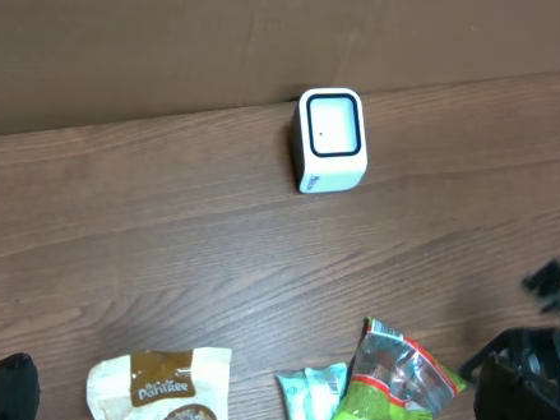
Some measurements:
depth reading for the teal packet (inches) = 19.3
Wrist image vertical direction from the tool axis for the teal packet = down
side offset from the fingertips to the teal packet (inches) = 2.8 to the right
